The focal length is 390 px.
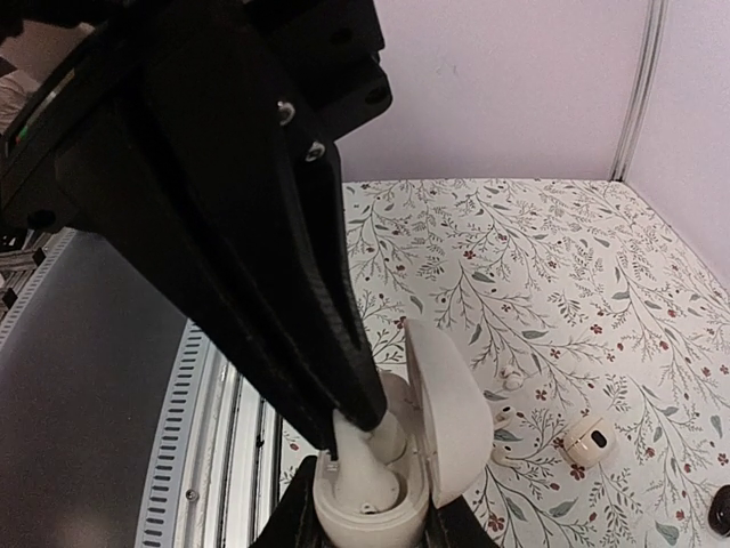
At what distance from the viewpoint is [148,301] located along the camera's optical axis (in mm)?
480

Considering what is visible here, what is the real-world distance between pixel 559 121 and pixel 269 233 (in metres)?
0.836

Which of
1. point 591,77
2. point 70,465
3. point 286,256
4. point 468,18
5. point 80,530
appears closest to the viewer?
point 286,256

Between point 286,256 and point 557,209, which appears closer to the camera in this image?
point 286,256

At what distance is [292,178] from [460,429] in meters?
0.052

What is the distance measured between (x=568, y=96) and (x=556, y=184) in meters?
0.191

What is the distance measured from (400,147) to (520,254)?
1.091 ft

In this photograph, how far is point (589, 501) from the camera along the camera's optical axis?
0.273m

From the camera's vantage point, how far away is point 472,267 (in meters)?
0.524

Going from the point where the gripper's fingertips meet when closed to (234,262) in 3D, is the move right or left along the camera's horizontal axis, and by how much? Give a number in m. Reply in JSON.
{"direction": "left", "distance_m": 0.024}

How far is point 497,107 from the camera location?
69.2 cm

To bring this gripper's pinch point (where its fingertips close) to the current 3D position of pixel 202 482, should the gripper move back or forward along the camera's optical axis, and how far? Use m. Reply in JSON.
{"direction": "forward", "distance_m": 0.207}

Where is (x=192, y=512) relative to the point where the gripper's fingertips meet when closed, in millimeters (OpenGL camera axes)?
(-157, -162, -184)

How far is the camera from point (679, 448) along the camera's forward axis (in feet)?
0.963

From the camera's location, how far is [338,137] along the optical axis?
0.114m

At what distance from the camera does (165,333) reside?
438 mm

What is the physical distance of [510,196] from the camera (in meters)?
0.671

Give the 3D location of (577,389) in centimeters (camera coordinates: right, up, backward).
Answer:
(22.9, -12.8, -36.6)

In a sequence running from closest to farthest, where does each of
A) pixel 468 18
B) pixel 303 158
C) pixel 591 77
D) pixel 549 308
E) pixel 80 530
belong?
pixel 303 158 → pixel 80 530 → pixel 549 308 → pixel 468 18 → pixel 591 77

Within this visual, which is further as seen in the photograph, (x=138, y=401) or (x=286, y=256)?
(x=138, y=401)

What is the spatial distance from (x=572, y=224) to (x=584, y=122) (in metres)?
0.290

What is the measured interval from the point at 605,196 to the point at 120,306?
0.886 metres

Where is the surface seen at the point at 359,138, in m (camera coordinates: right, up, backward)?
(-0.013, 0.256, -0.722)

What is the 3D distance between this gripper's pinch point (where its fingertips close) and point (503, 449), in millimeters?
284

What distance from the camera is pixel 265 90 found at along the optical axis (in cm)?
5.4

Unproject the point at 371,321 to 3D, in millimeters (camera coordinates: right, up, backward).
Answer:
(5, -58, -453)

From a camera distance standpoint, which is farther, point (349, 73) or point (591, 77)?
point (591, 77)
